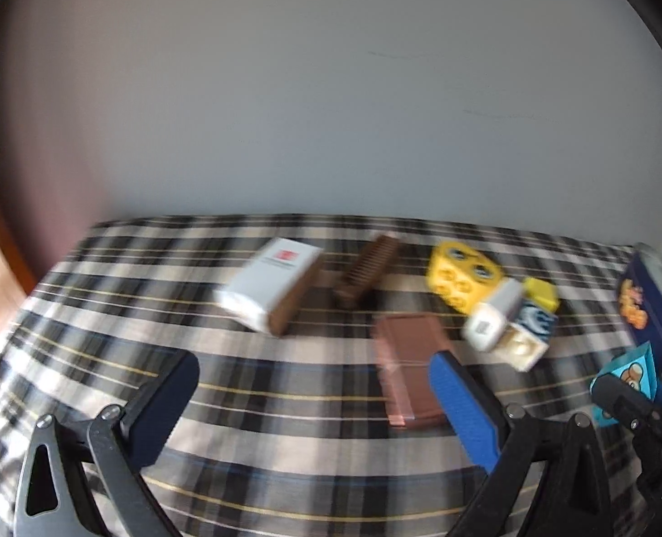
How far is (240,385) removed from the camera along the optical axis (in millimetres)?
147

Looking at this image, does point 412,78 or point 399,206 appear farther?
point 399,206

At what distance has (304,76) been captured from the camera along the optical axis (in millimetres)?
237

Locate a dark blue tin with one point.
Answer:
(652, 309)

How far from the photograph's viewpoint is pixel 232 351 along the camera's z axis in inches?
6.53

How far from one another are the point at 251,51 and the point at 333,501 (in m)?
0.371

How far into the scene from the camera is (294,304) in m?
0.191

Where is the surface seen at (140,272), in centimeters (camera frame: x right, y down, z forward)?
(-18.4, 0.3, 22.3)

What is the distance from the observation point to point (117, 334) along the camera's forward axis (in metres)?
0.164

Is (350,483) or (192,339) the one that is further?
(192,339)

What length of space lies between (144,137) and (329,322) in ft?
1.047

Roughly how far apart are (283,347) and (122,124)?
34.9cm

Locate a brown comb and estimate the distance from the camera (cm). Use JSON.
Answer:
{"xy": [369, 268], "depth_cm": 21.9}

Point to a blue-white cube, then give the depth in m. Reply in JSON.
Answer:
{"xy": [532, 327], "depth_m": 0.146}

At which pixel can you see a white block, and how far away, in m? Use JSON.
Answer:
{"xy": [494, 320], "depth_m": 0.155}

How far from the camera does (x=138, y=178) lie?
0.965 feet

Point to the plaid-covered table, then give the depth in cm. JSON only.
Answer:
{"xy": [276, 418], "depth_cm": 13.3}

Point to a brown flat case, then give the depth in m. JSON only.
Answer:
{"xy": [412, 368], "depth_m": 0.140}

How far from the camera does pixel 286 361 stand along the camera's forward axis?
0.536ft

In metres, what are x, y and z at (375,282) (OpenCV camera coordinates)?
(0.035, 0.011, 0.216)

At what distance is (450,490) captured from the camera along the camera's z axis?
98mm

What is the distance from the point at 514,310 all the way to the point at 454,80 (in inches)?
9.56

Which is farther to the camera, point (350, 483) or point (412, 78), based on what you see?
point (412, 78)
